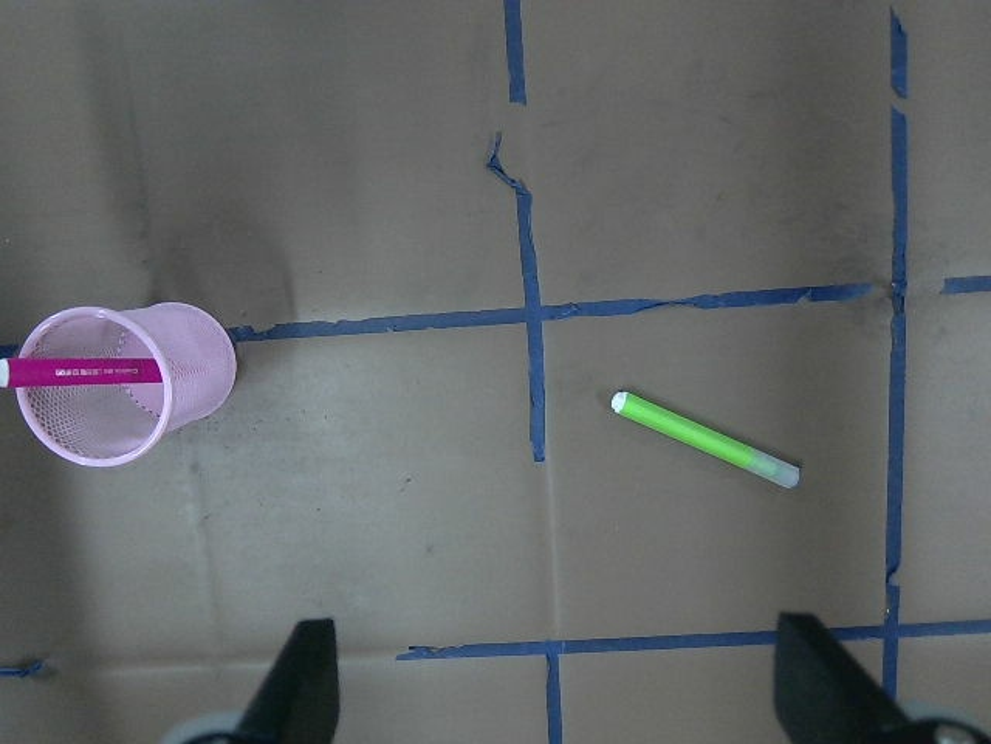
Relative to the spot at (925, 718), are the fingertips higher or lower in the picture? higher
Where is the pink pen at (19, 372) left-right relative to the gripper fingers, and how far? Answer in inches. 10.7 inches left
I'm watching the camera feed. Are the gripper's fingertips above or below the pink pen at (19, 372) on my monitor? below
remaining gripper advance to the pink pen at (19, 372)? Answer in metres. around 0.229 metres
